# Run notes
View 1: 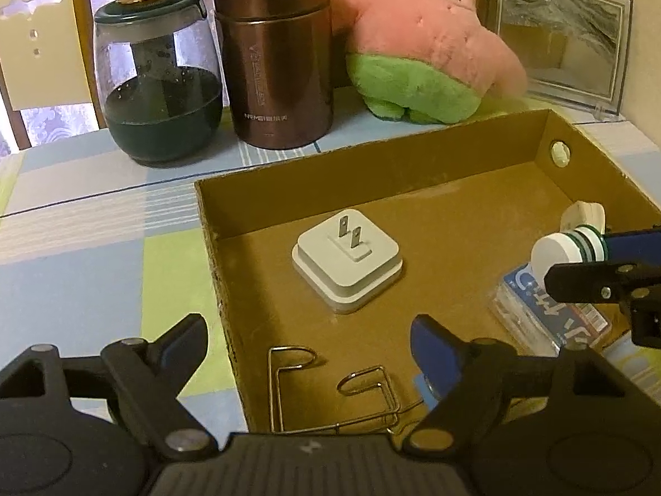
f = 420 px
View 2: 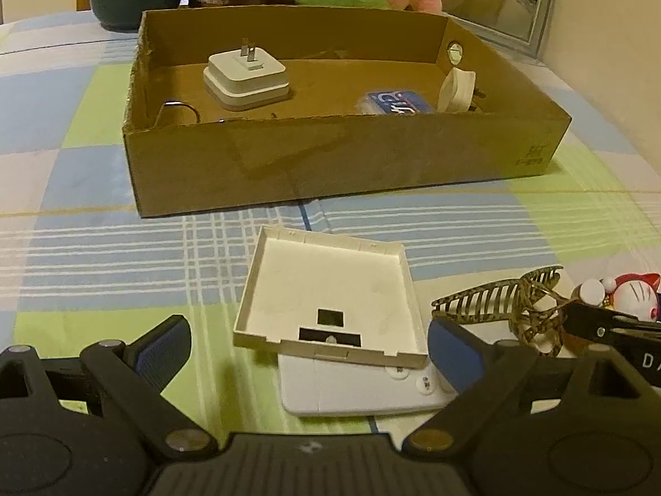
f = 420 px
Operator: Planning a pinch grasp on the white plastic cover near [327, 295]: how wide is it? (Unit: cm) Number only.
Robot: 8.7
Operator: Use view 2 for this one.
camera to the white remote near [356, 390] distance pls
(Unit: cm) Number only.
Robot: 16.5
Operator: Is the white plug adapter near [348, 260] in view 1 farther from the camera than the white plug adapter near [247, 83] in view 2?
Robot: no
